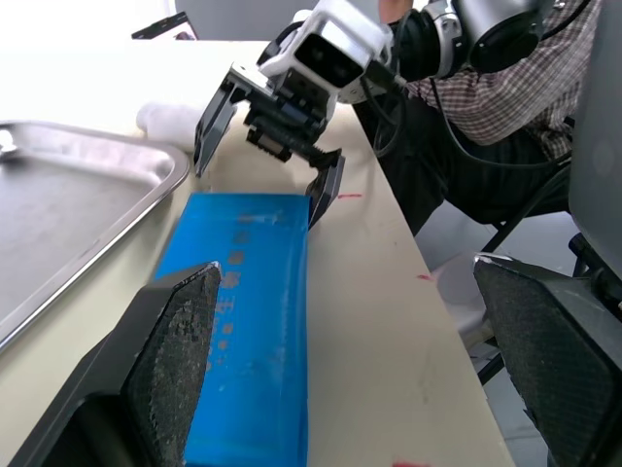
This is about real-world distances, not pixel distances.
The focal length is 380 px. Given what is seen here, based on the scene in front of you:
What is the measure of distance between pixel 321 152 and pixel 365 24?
0.094 m

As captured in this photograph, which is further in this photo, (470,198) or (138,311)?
(470,198)

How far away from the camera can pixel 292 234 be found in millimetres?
237

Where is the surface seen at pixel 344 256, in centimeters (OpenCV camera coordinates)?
(2.2, 1.5, 25.1)

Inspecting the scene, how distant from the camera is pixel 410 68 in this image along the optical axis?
1.062 feet

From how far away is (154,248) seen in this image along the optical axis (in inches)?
9.86

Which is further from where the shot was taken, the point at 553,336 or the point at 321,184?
the point at 321,184

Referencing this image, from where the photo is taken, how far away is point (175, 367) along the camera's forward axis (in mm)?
71

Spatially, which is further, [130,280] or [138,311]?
[130,280]

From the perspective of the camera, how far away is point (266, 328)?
0.189 m

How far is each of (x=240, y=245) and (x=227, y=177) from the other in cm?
10.6

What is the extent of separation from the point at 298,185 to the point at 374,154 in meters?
0.094

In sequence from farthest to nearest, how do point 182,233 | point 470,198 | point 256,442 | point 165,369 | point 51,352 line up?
point 470,198
point 182,233
point 51,352
point 256,442
point 165,369

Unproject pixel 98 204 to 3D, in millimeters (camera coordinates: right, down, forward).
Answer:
(-161, -21, 287)

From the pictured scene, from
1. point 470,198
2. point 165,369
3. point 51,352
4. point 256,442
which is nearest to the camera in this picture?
point 165,369

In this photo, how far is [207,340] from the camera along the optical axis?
0.091 metres

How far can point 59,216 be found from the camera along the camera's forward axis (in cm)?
27.5

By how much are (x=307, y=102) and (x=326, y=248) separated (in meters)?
0.105

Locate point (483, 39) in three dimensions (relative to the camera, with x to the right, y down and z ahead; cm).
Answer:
(13.3, -15.0, 29.3)

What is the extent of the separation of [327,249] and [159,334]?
0.637 feet

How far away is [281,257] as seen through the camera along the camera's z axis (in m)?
0.225

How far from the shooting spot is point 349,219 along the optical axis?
281 millimetres

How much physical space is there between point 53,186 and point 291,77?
21.3 cm
